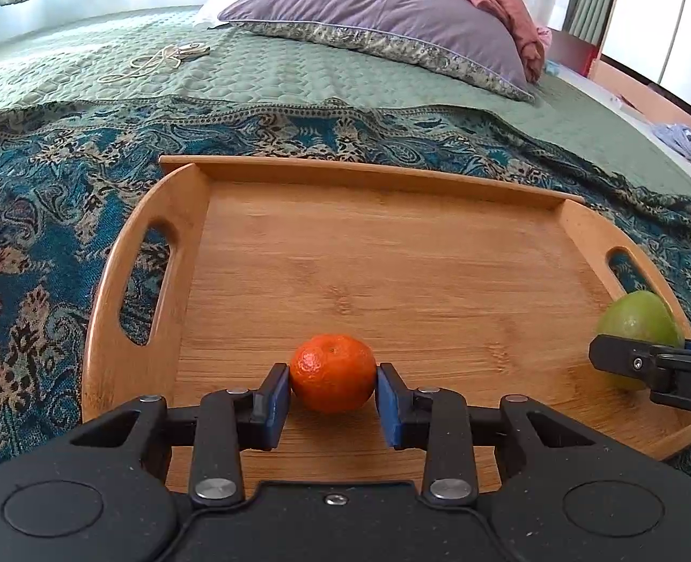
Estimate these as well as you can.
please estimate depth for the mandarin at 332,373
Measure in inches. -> Depth: 5.5 in.
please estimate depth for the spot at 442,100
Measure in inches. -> Depth: 22.3 in.
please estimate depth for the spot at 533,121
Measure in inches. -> Depth: 23.3 in.
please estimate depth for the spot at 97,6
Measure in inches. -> Depth: 40.8 in.
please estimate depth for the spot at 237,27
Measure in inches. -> Depth: 28.8 in.
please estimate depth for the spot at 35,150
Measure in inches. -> Depth: 11.8 in.
